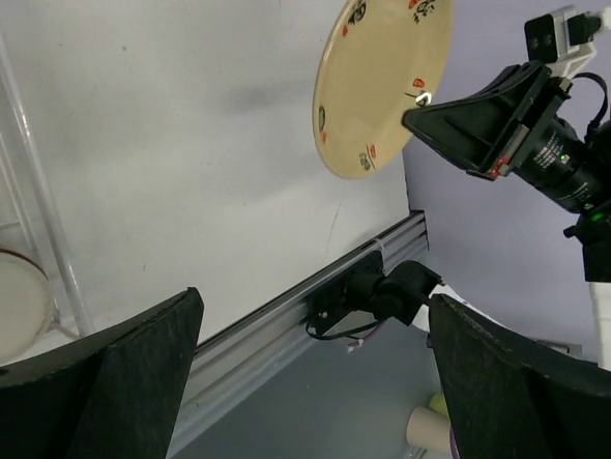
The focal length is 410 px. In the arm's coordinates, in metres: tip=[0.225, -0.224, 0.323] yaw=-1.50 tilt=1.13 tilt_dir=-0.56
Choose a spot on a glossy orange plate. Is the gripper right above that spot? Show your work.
Glossy orange plate: pixel (385, 54)
Where the gripper would land: (40, 254)
Gap right in the image ≈ 0.154 m
Gap up in the image ≈ 0.156 m
Image right, in the arm's axes = (cos(yaw), sin(yaw)) = (cos(-1.50), sin(-1.50)) = (0.071, -0.997)
Image up, in the arm's axes = (-sin(yaw), cos(yaw)) = (0.997, 0.071)
Move = gap right * image right + gap up * image up = 0.154 * (0.071, -0.997) + 0.156 * (0.997, 0.071) = (0.166, -0.142) m
Target = tip + move = (0.225, -0.224) + (0.166, -0.142) = (0.391, -0.366) m
Length of the move = sqrt(0.166^2 + (-0.142)^2) = 0.218 m
Lined up (within 0.02 m)? 0.218 >= 0.02, so no
